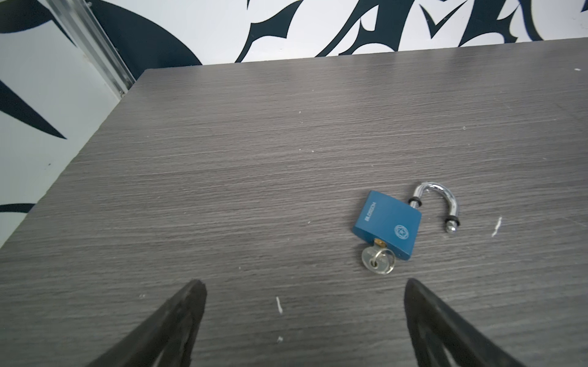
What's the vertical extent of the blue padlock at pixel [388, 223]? Roughly 1.7 centimetres.
